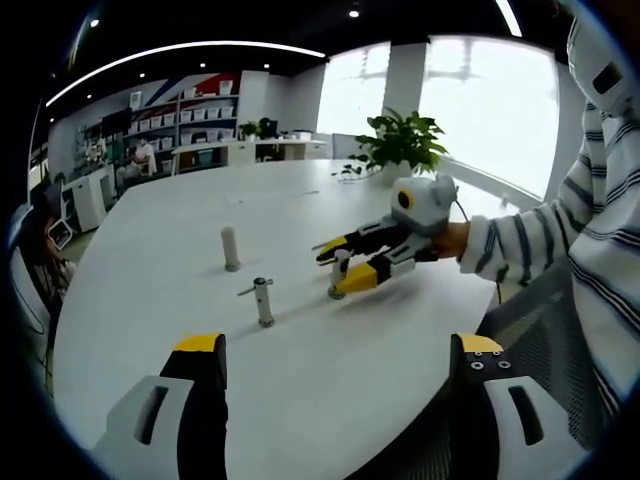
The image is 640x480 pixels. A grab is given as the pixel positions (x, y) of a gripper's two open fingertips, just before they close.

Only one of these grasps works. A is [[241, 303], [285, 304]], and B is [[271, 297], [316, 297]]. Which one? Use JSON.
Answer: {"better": "A", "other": "finger_hits_object"}

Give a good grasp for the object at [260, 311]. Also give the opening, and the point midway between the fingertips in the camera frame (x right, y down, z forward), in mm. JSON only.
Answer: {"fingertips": [[238, 298], [289, 308]], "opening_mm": 58, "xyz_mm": [-75, 62, 209]}

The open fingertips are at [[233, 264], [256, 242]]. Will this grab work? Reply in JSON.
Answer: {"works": false, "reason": "misses"}

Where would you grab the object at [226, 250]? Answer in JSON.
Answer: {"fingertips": [[216, 250], [243, 245]]}

